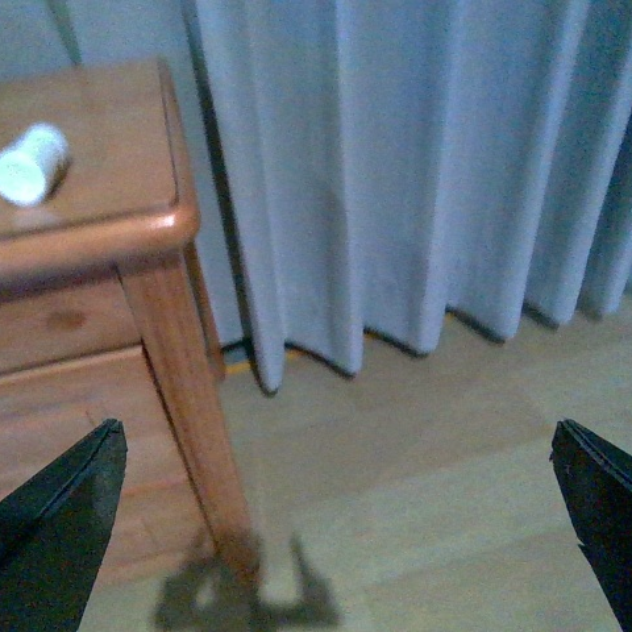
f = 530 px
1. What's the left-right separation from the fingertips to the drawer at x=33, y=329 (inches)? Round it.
7 inches left
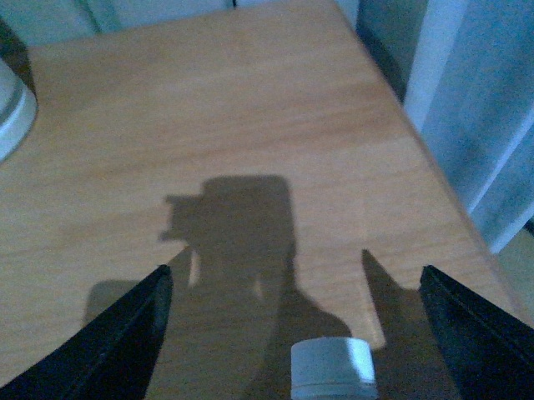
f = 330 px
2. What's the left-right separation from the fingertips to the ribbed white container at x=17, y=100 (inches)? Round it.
7 inches left
